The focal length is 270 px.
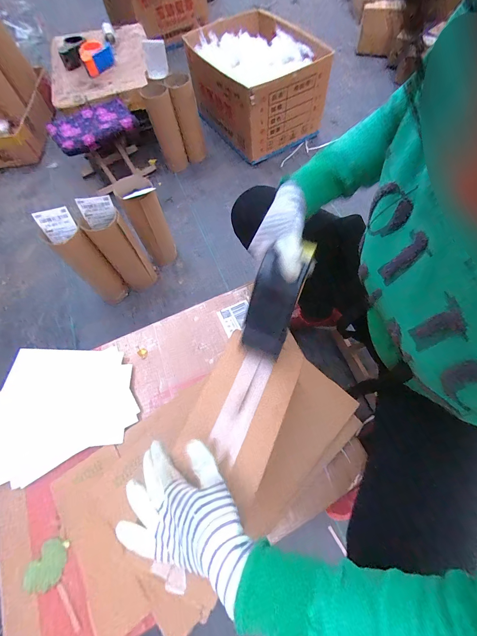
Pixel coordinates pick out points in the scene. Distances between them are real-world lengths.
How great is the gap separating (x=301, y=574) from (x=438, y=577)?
0.371ft

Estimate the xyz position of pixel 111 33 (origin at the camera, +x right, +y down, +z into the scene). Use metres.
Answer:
(-0.550, -1.256, 1.140)

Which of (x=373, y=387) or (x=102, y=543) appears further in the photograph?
(x=373, y=387)

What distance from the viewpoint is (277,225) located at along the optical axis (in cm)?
33.8

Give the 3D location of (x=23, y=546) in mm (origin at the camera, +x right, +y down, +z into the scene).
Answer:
(-331, 352, 473)

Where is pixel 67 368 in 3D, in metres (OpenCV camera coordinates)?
(-0.334, 0.096, 0.568)

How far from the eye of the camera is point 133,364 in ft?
1.892

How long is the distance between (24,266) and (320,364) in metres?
1.038

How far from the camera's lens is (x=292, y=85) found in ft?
3.114

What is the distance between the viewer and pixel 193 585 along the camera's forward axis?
0.325 meters

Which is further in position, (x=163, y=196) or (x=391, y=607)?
(x=163, y=196)

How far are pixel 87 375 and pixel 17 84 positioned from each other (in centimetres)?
144.8

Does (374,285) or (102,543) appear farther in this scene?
(102,543)

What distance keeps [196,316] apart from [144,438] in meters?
0.253

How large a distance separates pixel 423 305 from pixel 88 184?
1395mm

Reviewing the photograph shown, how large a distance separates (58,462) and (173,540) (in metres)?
0.305

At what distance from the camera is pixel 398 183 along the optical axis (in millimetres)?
225

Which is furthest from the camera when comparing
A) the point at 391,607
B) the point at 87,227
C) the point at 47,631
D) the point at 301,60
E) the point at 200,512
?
the point at 301,60

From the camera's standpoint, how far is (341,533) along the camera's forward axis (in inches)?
25.06

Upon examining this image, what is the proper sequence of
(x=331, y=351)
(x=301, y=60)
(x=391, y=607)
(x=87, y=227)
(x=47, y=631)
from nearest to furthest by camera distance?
(x=391, y=607), (x=47, y=631), (x=87, y=227), (x=331, y=351), (x=301, y=60)

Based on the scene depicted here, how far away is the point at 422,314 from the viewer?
0.225 meters

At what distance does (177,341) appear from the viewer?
1.959 feet

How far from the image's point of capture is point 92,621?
437mm
